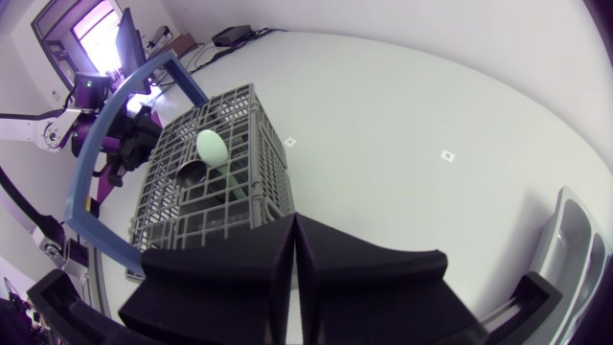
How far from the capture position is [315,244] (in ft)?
0.200

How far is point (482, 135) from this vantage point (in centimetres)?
23.1

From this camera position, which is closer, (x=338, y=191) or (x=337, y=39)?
(x=338, y=191)

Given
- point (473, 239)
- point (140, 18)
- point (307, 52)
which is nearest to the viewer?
point (473, 239)

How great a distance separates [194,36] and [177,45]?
0.213 m

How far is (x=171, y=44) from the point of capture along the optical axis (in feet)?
5.335

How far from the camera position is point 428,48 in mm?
388

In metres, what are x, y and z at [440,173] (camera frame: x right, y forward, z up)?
(0.175, 0.227, -0.015)

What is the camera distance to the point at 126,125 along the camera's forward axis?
250mm

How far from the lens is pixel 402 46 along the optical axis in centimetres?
43.3

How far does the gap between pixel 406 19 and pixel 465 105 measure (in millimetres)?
255

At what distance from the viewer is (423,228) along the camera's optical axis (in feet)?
0.650

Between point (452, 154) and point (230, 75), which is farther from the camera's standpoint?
point (230, 75)

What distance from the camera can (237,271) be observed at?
0.038 metres

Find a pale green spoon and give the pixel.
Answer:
(212,147)

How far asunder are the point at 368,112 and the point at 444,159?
0.142 meters

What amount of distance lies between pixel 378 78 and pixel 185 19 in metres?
1.932

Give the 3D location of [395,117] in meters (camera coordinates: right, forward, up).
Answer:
(0.148, 0.304, 0.067)
